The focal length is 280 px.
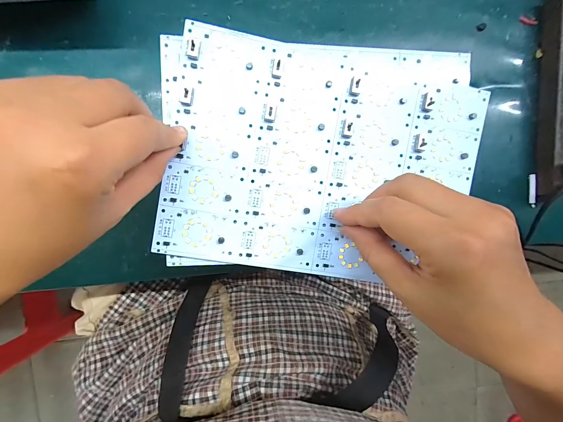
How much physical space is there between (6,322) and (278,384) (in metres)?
1.217

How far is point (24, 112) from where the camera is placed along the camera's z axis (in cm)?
10.9

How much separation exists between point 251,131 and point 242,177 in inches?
1.36

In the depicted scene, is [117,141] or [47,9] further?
[47,9]

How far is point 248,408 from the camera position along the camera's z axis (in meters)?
0.206

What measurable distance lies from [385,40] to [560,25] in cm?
16.3

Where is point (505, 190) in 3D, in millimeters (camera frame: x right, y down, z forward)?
(230, -21, 284)

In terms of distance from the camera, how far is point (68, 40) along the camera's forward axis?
0.750 feet

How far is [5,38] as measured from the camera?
0.222m

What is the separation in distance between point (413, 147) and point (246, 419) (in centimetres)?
23.4

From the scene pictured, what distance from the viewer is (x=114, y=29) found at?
0.232 metres

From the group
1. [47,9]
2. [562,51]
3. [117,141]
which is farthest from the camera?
[562,51]

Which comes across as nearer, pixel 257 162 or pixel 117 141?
pixel 117 141

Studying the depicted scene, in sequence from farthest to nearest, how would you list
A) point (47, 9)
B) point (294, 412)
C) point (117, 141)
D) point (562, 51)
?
point (562, 51) → point (47, 9) → point (294, 412) → point (117, 141)

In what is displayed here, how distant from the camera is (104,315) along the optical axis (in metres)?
0.328

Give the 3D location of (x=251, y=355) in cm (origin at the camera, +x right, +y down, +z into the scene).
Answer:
(-3.0, 14.2, 27.2)

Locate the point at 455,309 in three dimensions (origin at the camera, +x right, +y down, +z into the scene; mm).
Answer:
(90, 51, 143)

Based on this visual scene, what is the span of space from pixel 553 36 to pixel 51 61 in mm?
448

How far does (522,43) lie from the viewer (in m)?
0.272

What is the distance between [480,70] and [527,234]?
0.173 meters

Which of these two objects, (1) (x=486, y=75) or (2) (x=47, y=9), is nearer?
(2) (x=47, y=9)

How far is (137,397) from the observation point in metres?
0.278

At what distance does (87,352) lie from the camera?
30.8 cm
